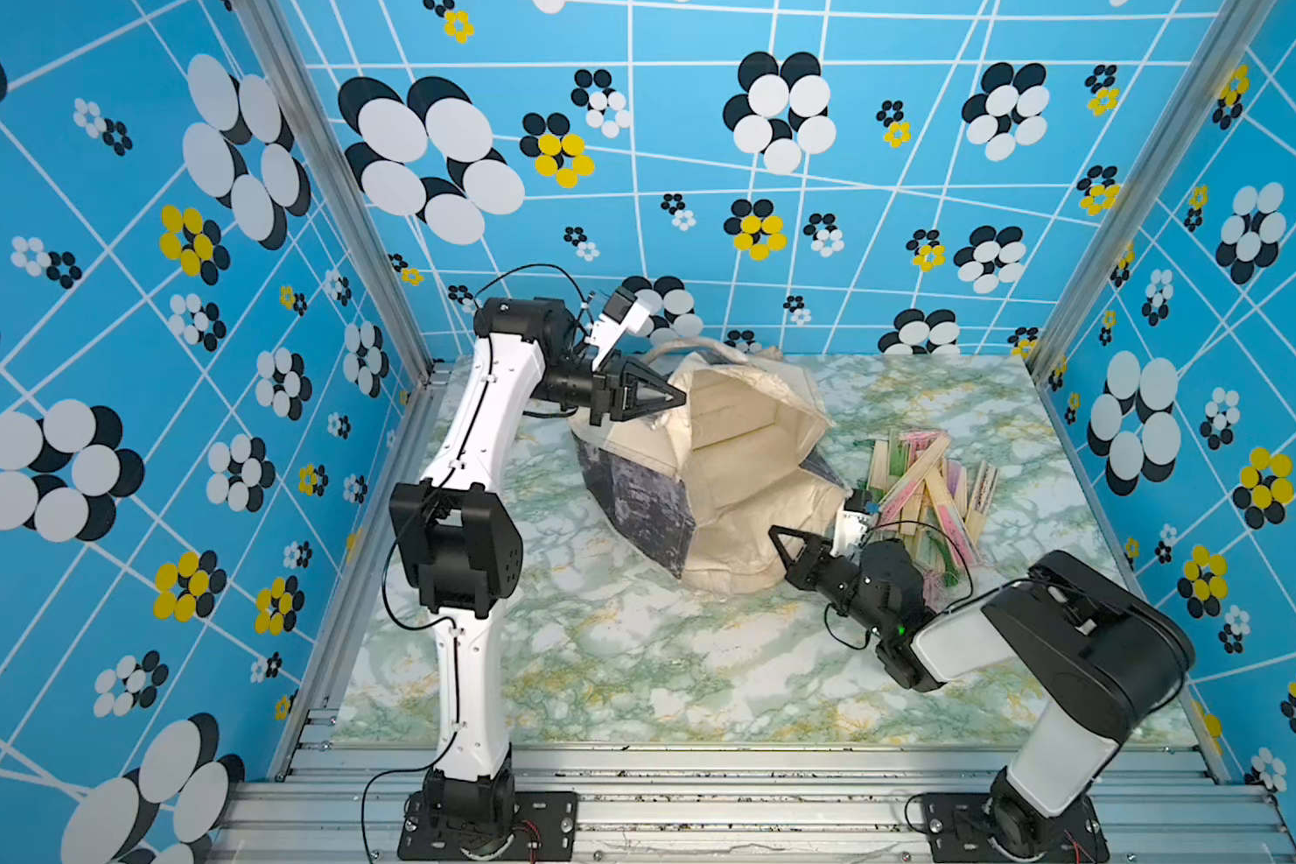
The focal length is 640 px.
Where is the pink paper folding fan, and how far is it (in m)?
(925, 450), 1.051 m
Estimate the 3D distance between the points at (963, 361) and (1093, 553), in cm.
42.2
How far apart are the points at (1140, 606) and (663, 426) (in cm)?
47.8
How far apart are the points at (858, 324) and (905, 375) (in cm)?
13.3
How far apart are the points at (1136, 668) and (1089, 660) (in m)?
0.030
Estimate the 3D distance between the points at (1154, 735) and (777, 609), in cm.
49.3
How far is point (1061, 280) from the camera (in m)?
1.118
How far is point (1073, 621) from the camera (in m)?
0.549
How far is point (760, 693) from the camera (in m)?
0.855
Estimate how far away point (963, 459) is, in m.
1.090
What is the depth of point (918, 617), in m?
0.757
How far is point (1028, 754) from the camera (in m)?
0.613
